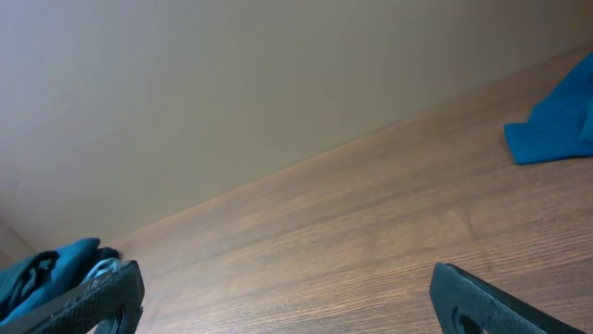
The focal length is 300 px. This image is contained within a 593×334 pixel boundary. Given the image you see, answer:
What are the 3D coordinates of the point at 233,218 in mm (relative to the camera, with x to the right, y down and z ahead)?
(-115, 100, 577)

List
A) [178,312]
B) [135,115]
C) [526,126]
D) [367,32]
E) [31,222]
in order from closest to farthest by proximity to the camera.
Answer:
1. [526,126]
2. [178,312]
3. [367,32]
4. [135,115]
5. [31,222]

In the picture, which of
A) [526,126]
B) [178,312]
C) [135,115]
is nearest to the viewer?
[526,126]

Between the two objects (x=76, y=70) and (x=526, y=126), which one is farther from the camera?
(x=76, y=70)

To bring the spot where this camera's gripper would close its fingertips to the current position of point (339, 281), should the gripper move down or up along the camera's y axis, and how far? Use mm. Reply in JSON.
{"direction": "down", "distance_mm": 91}

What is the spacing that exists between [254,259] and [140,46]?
17.09 inches

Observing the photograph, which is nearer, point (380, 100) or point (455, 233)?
point (455, 233)

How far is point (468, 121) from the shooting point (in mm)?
467

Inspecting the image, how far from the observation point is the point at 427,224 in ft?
1.10

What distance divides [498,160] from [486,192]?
0.06 metres

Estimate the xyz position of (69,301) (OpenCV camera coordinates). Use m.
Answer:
(-0.049, 0.030, 0.065)

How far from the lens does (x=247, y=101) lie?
23.03 inches

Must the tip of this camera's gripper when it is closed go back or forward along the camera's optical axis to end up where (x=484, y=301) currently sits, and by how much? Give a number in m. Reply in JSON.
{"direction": "back", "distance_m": 0.023}

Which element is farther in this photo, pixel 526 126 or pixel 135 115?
pixel 135 115

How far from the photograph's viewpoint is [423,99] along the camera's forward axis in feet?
1.81

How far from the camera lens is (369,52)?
0.52m

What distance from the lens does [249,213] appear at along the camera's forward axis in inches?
22.05

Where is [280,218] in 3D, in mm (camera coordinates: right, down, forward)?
(-22, 86, 496)

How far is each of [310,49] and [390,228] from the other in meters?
0.34

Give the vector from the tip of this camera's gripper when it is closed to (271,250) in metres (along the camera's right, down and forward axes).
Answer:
(-0.033, 0.087, 0.343)

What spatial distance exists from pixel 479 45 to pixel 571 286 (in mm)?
413

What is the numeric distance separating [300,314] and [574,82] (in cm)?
44.8

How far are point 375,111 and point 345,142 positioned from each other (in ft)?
0.28

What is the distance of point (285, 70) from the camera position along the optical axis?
1.795 ft

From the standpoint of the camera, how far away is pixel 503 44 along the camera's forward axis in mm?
491

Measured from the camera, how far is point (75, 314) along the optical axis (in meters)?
0.07

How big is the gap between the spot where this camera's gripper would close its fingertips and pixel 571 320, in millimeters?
230
